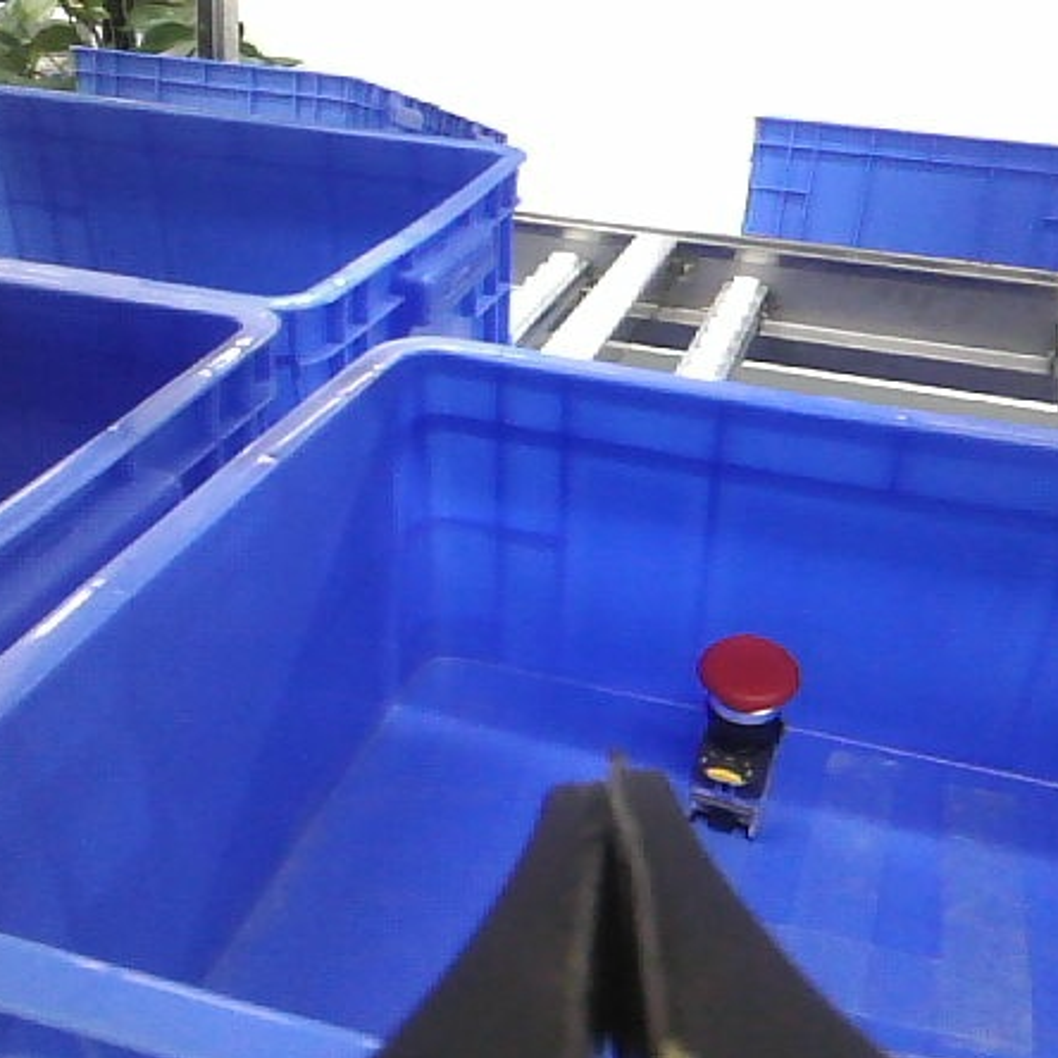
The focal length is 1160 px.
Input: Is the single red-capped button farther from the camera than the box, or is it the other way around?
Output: the single red-capped button
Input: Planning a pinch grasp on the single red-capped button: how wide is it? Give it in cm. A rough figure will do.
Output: around 4 centimeters
